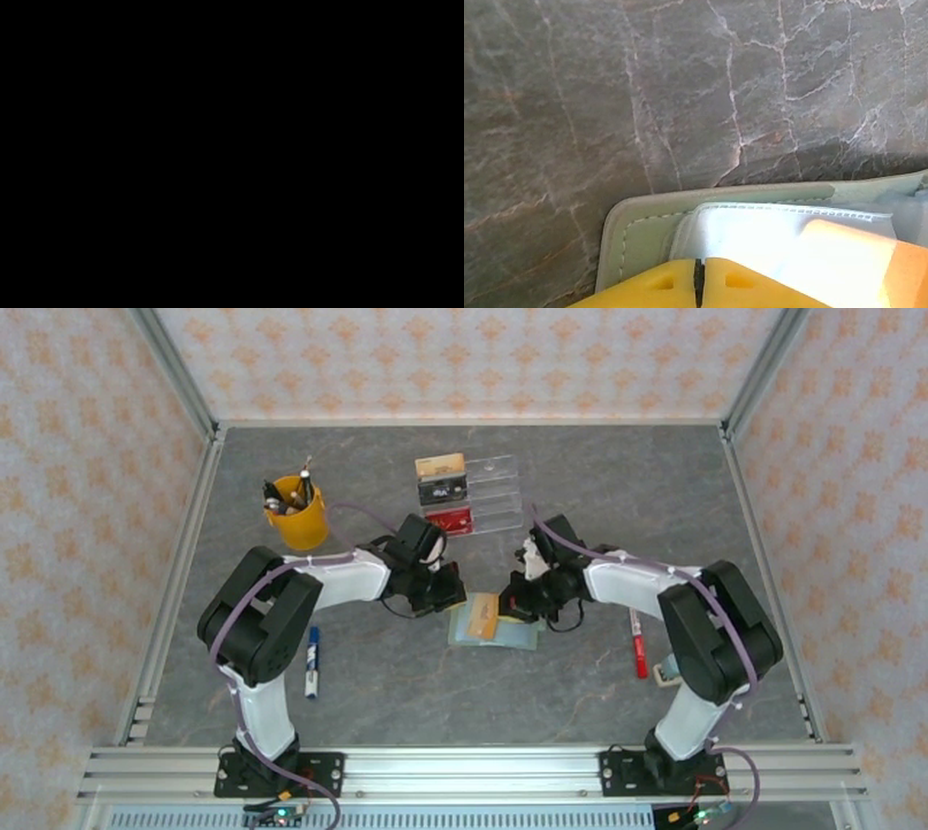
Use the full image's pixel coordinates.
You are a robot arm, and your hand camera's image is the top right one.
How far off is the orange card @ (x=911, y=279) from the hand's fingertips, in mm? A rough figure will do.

53 mm

